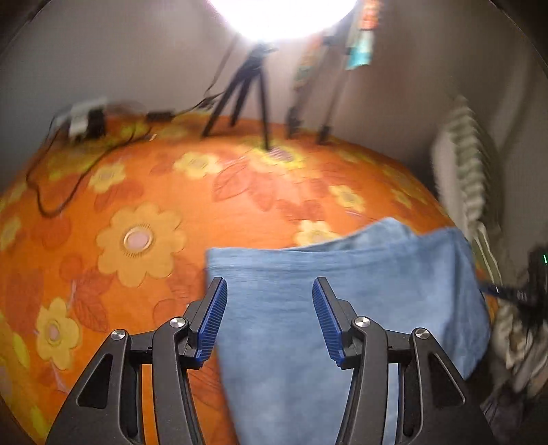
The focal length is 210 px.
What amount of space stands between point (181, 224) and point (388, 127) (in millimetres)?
667

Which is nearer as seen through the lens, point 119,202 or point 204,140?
point 119,202

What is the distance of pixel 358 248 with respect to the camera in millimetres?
239

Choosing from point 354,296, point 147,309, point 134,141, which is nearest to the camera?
point 147,309

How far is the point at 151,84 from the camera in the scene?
0.338 metres

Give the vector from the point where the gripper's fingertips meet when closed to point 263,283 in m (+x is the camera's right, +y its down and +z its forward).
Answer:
(-0.006, 0.017, 0.048)

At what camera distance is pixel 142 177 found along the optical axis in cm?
24.6

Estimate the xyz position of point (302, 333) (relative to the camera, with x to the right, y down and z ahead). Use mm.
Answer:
(27, 89, 155)

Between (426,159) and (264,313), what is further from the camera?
(426,159)

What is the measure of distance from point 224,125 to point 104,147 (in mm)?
256

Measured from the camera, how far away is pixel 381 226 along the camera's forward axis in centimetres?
27.0

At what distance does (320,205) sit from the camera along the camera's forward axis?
29.5 centimetres

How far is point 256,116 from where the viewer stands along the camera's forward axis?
1.556 ft

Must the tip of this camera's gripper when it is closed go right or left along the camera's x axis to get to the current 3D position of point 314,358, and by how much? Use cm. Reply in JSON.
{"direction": "right", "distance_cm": 3.6}

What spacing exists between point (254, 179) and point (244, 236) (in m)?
0.110

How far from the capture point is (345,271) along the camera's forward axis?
8.29 inches

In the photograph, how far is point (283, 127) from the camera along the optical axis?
485mm

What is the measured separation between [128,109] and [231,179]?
37.1 cm

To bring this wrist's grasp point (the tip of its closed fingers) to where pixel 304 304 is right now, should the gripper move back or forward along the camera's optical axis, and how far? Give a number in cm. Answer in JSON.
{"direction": "forward", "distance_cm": 4.3}

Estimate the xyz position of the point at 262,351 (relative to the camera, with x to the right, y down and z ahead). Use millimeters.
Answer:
(-6, 96, 138)

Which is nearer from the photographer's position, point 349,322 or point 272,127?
point 349,322

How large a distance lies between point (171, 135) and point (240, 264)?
30.2cm

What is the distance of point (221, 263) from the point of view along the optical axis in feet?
0.591

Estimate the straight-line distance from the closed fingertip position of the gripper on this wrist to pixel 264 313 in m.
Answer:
0.048

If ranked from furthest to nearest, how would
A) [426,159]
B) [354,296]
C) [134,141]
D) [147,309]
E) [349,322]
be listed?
1. [426,159]
2. [134,141]
3. [354,296]
4. [147,309]
5. [349,322]

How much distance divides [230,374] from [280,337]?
50 mm

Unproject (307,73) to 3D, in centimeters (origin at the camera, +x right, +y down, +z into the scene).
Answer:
(7.8, -31.9, 34.7)
